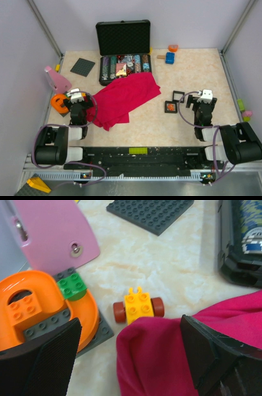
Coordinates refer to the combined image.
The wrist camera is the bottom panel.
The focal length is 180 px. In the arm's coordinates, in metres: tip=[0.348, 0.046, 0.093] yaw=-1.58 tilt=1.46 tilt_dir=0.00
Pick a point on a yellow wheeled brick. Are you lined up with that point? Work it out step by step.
Yellow wheeled brick: at (138, 307)
Spot straight below the gripper: (132, 320)
Gap right in the picture ~ 0.006 m
Gap up in the picture ~ 0.041 m
Picture right, in the arm's axes = (cos(yaw), sin(yaw)) = (cos(-1.58), sin(-1.58)) = (-0.009, -1.000)
Picture up, in the arm's axes = (-sin(yaw), cos(yaw)) = (1.000, -0.009)
Move = gap right * picture right + gap up * picture up = 0.006 * (-0.009, -1.000) + 0.041 * (1.000, -0.009) = (0.041, -0.006) m
Target = tip + move = (0.348, 0.046) + (0.041, -0.006) = (0.389, 0.040) m
Length of the move = sqrt(0.041**2 + (-0.006)**2) = 0.041 m
Lined up (within 0.02 m)? 0.041 >= 0.02, so no
